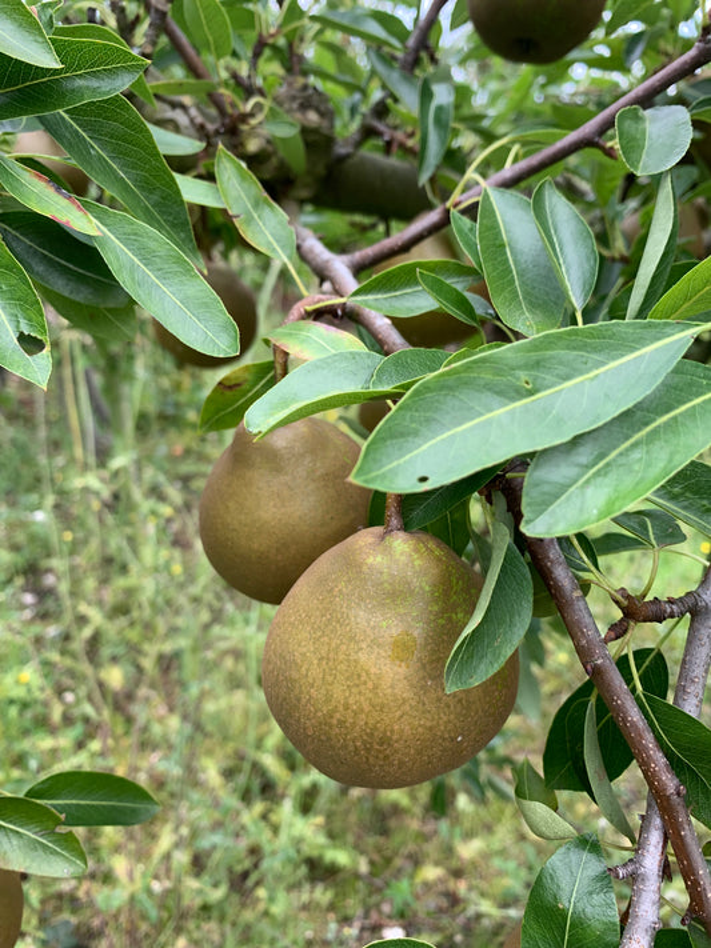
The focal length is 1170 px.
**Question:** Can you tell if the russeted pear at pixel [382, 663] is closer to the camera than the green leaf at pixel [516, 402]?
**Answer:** Nope

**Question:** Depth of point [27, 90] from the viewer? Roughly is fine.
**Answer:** 35 centimeters

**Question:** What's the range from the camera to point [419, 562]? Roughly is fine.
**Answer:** 35 centimeters

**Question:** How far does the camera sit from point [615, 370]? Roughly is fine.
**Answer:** 30 centimeters

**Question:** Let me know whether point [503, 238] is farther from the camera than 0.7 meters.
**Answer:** Nope

